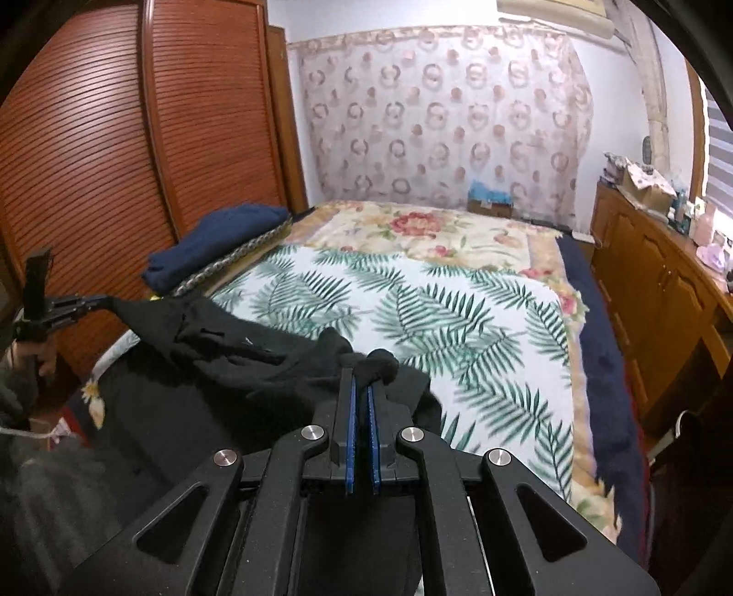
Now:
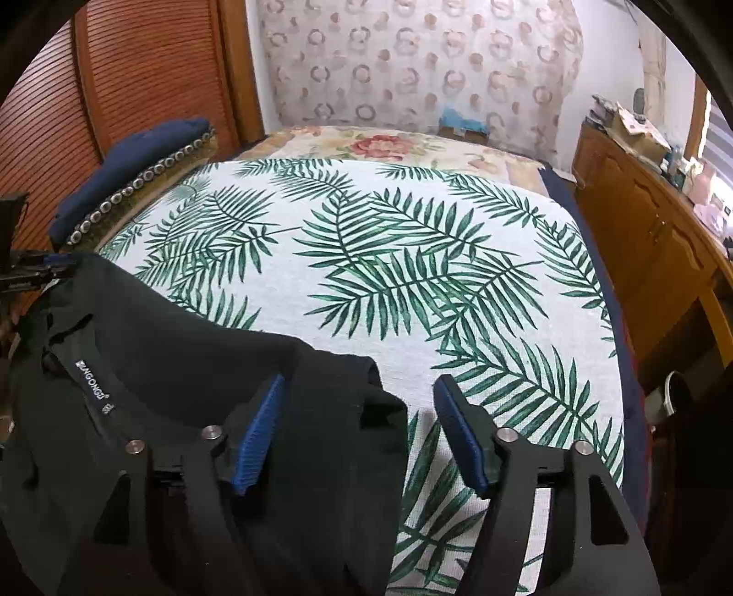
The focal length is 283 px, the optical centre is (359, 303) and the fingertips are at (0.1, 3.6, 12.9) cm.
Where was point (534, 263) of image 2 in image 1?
[520, 334]
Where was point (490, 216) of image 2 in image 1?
[496, 303]
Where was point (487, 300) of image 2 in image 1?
[487, 357]
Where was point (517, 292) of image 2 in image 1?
[506, 352]
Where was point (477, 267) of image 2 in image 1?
[482, 338]
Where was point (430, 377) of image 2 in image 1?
[452, 397]
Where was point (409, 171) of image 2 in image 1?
[443, 269]
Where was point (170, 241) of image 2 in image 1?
[275, 309]
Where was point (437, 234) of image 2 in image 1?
[460, 318]
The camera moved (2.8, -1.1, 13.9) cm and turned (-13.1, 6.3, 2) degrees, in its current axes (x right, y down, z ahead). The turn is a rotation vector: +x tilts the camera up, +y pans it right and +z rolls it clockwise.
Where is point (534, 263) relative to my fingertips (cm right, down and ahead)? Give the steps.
Match in image 1: (520, 334)
Lens distortion: too large to triangulate
Depth ≈ 18.8 cm
Right of the camera ≈ 13.6 cm
Down from the camera ≈ -3.1 cm
From the fingertips = (right, down, depth) − fingertips = (13.6, -3.1, 18.8) − (0.1, 3.6, 12.9) = (13.5, -6.7, 5.9) cm
Between the fingers? no
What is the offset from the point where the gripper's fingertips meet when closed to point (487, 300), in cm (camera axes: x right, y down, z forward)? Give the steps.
Match in image 1: (487, 357)
Lens distortion: too large to triangulate
Depth ≈ 16.9 cm
Right of the camera ≈ 8.3 cm
Down from the camera ≈ -0.2 cm
From the fingertips = (right, down, depth) − fingertips = (8.3, -0.2, 16.9) − (0.1, 3.6, 12.9) = (8.2, -3.8, 4.0) cm
Between the fingers? no
